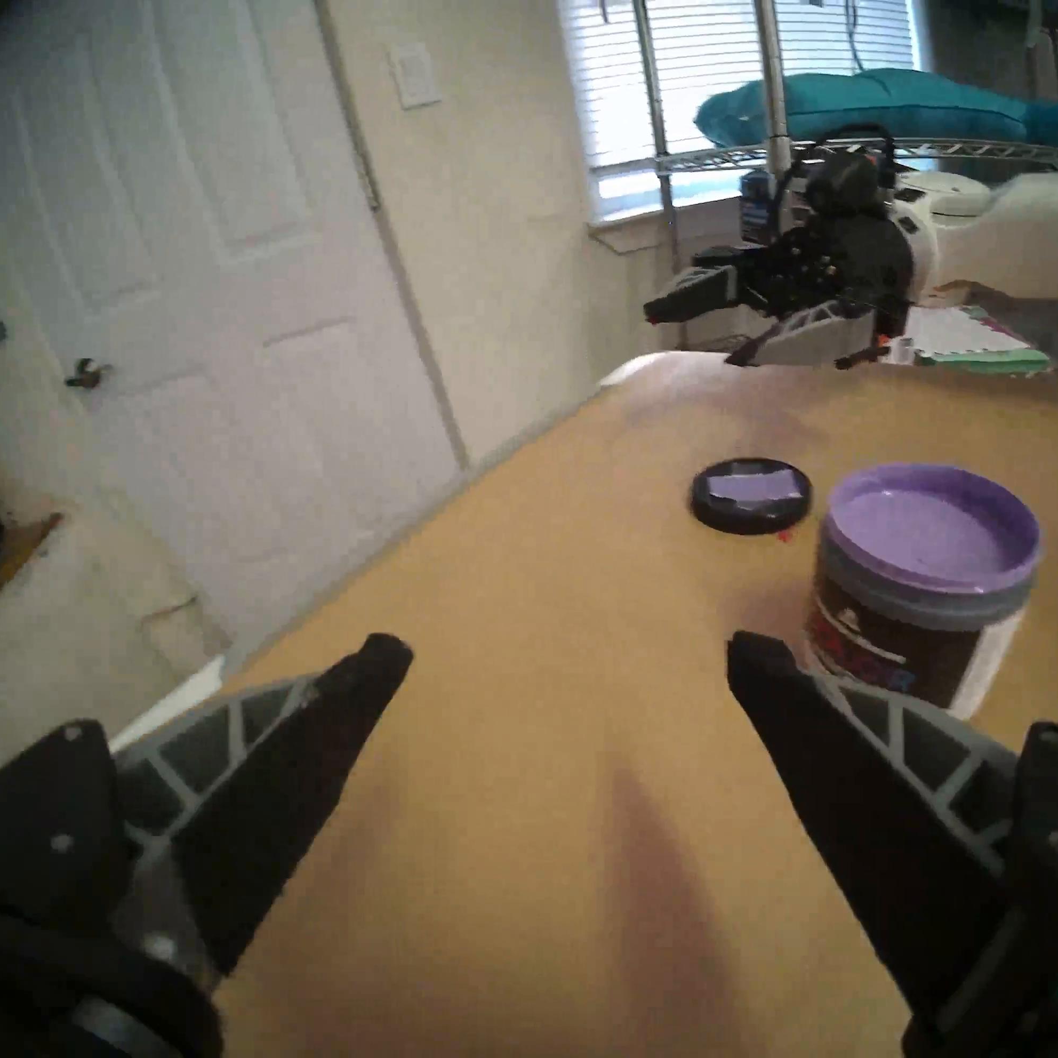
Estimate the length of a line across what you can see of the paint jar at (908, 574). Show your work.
Actual size ≈ 6.6 cm
Edges: (818, 542), (1022, 615)
Apparent size = √((1022 - 818)² + (615 - 542)²) = 217 px
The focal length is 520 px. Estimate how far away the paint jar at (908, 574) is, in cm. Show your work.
Distance = focal length · actual size / apparent size = 520 · 6.6 / 217 = 15.8 cm
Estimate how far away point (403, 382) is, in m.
1.15
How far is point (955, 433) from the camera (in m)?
0.34
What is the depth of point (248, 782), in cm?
6.6
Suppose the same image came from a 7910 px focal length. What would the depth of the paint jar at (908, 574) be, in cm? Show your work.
Distance = focal length · actual size / apparent size = 7910 · 6.6 / 217 = 240.6 cm
